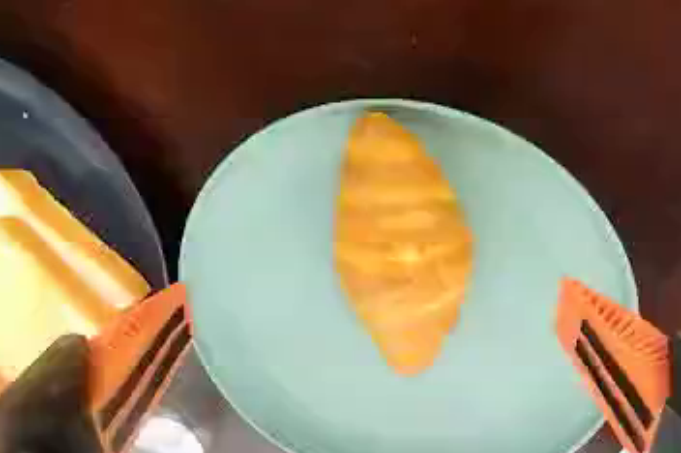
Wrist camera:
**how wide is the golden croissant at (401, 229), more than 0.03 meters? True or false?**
True

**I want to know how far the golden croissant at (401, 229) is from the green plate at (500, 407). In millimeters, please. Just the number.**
143

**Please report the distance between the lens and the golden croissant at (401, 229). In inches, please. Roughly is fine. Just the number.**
8

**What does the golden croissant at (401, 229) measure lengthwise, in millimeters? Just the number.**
121

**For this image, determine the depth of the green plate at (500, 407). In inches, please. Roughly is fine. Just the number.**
11

